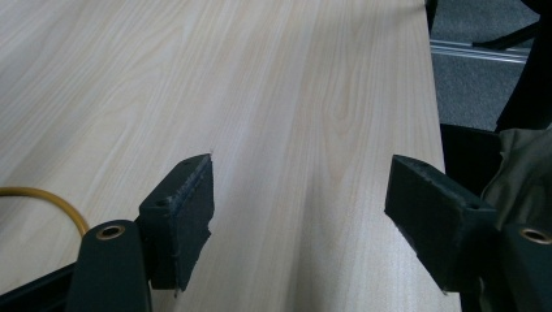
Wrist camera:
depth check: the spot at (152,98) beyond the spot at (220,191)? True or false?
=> True.
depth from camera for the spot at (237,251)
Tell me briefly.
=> The camera is 16.3 centimeters from the spot at (237,251).
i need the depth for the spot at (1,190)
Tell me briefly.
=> Depth: 18.7 centimeters.
